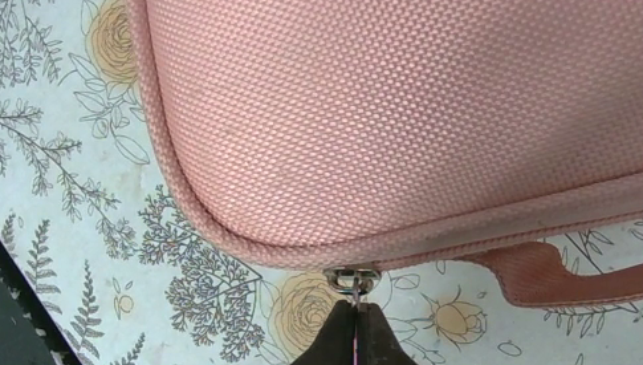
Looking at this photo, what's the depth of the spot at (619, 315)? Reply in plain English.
Estimated at 0.19 m.
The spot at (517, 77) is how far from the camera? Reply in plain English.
About 0.11 m.
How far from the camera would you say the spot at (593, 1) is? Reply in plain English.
Looks like 0.10 m.
